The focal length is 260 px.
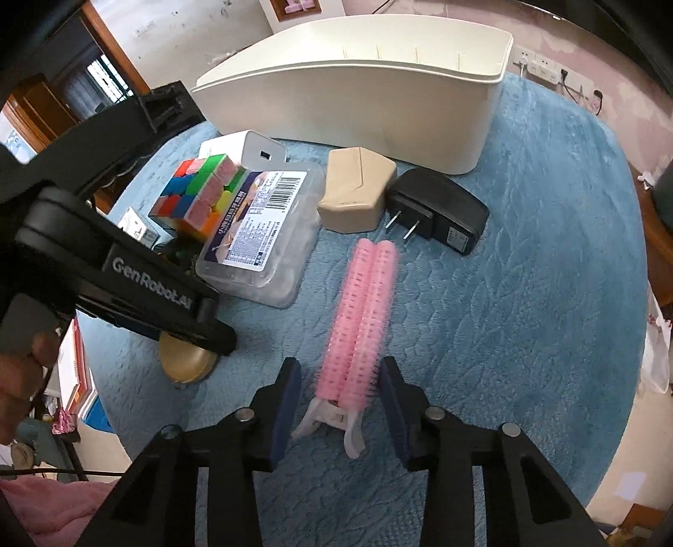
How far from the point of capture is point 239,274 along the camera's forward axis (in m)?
0.140

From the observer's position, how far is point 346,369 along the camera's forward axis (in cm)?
12.0

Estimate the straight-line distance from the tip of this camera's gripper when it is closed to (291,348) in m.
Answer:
0.035

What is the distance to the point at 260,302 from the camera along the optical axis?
153mm

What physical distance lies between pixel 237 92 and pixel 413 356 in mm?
256

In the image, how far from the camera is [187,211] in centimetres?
13.8

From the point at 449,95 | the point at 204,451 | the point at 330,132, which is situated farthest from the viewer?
the point at 330,132

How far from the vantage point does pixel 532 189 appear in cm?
14.6

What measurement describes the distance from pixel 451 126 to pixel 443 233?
0.223 feet

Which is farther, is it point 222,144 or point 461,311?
point 222,144

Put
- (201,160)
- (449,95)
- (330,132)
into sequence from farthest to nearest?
(330,132) > (201,160) > (449,95)

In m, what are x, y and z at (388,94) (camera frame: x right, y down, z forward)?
(0.028, -0.120, 0.118)

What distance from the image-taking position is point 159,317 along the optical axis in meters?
0.091

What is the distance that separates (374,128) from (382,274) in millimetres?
108

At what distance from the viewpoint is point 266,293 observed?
0.145 m

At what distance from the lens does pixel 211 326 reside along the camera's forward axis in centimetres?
12.2

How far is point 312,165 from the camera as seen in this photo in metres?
0.156

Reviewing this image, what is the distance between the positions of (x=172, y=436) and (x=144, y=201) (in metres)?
0.343

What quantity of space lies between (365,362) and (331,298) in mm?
49

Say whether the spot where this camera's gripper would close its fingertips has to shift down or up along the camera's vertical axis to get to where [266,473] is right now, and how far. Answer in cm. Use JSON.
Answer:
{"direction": "down", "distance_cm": 6.8}

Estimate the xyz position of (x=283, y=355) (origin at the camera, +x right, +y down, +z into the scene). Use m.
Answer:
(-0.033, 0.034, 0.147)

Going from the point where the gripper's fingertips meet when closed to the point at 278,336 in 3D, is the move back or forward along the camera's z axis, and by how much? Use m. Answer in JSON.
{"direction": "forward", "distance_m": 0.022}

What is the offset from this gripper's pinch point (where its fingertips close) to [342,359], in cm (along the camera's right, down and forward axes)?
(0.0, -0.7, -0.8)

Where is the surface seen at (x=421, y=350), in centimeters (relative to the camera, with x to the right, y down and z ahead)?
(4.3, 2.8, 13.0)

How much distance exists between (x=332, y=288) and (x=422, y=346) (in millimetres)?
62

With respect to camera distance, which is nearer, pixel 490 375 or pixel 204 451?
pixel 204 451

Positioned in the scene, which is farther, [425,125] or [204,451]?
[425,125]
